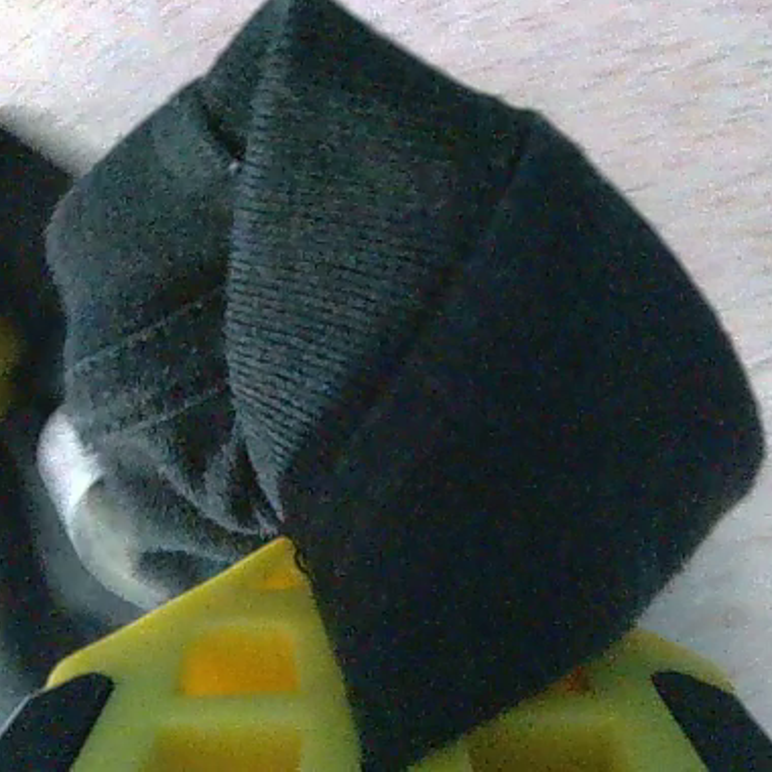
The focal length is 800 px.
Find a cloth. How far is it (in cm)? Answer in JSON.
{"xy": [376, 330], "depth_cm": 6.8}
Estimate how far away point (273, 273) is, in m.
0.071
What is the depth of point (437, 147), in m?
0.070
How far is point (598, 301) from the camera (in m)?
0.067
